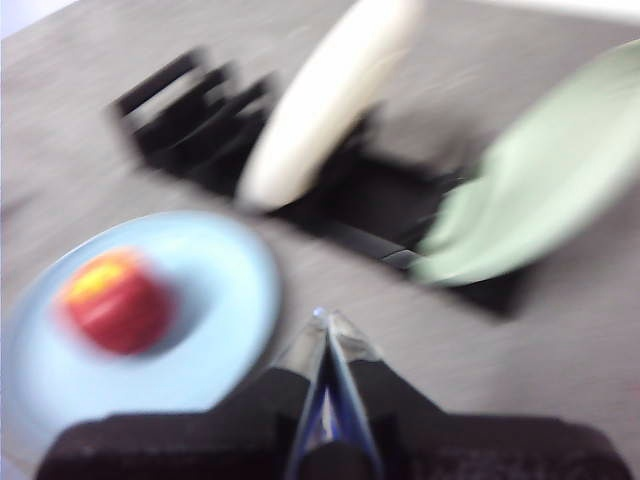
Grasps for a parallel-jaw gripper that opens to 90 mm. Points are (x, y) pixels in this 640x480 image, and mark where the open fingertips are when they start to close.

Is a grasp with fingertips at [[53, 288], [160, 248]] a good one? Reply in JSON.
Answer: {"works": false, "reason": "slips"}

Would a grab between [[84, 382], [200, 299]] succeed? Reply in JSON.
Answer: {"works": false, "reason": "slips"}

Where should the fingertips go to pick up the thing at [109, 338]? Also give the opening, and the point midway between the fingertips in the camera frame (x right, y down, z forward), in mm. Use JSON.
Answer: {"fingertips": [[62, 350], [172, 271]], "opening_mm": 87, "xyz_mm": [-147, 50, 320]}

